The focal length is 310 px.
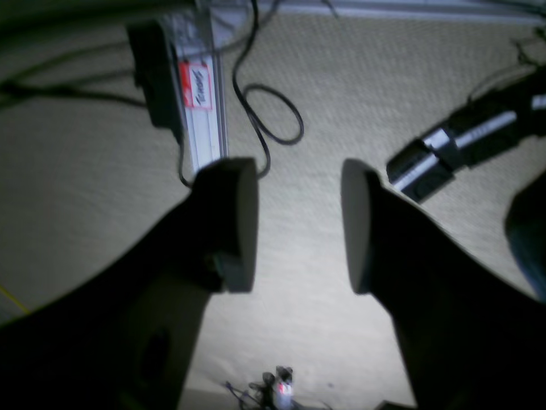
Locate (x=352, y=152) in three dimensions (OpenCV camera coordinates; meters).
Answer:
(0.167, -0.109, 0.641)

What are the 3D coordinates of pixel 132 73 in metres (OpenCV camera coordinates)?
(-0.272, -0.258, 0.634)

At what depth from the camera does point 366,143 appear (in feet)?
2.04

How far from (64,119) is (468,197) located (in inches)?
35.54

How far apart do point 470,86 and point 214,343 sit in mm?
1132

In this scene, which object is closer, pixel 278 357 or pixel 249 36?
pixel 249 36

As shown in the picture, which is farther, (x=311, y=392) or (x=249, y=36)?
(x=311, y=392)

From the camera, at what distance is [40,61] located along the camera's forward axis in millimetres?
652

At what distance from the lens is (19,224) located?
3.120 feet

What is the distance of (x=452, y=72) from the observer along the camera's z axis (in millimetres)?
517

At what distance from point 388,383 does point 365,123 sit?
111.0cm

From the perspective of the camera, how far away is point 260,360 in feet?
4.01

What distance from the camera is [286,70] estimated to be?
56.6 centimetres

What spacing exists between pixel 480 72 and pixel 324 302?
2.354 feet

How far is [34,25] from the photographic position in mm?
211

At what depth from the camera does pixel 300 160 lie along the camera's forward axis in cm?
67.2

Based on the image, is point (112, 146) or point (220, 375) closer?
point (112, 146)
